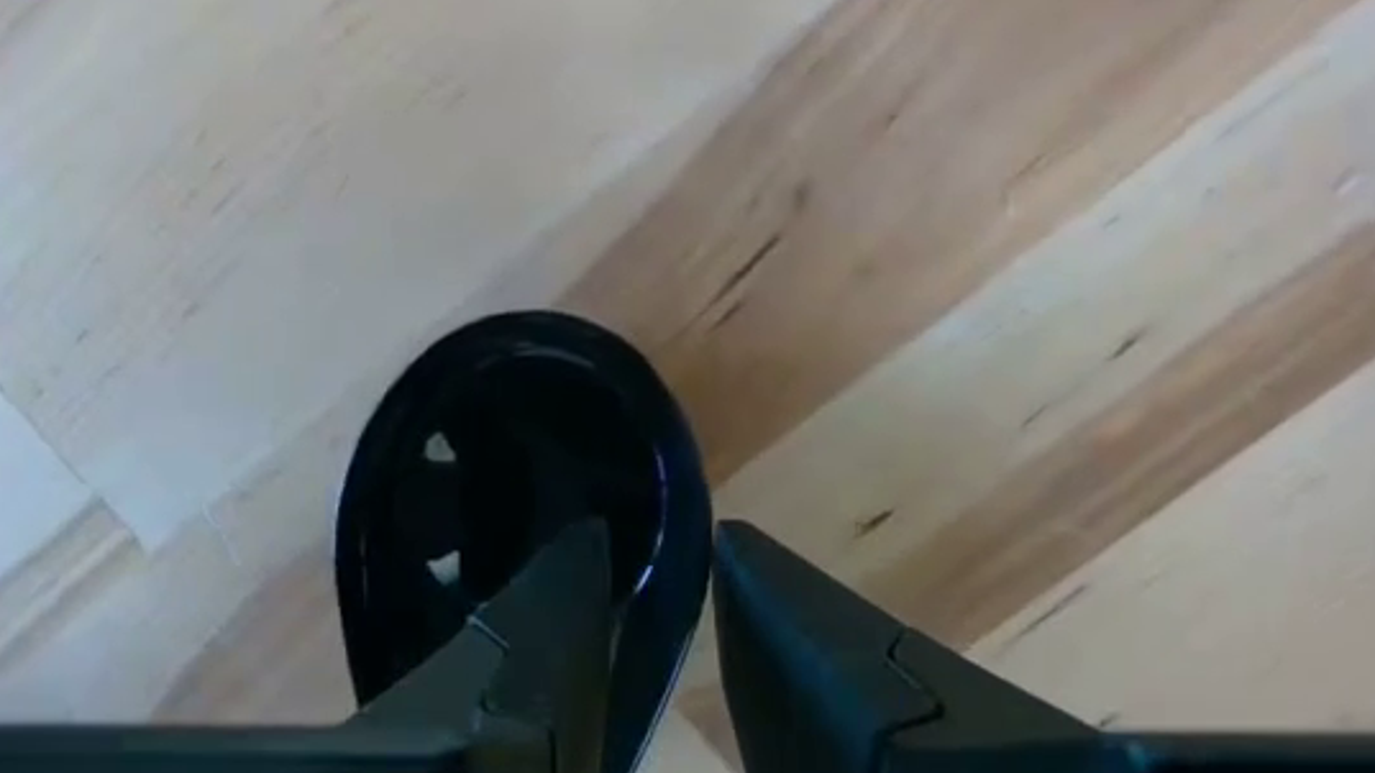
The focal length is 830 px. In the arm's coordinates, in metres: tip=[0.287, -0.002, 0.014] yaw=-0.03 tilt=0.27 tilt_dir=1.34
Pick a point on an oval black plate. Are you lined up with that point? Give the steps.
Oval black plate: at (503, 451)
Where the gripper would land: (671, 558)
Gap right in the picture ~ -0.022 m
Gap up in the picture ~ 0.014 m
Picture right, in the arm's axes = (cos(yaw), sin(yaw)) = (cos(-0.03), sin(-0.03)) = (1.000, -0.030)
Picture up, in the arm's axes = (-sin(yaw), cos(yaw)) = (0.030, 1.000)
Move = gap right * picture right + gap up * picture up = -0.022 * (1.000, -0.030) + 0.014 * (0.030, 1.000) = (-0.022, 0.015) m
Target = tip + move = (0.287, -0.002) + (-0.022, 0.015) = (0.265, 0.013) m
Distance to move = sqrt((-0.022)**2 + 0.015**2) = 0.027 m
Lined up (within 0.02 m)? 0.027 >= 0.02, so no
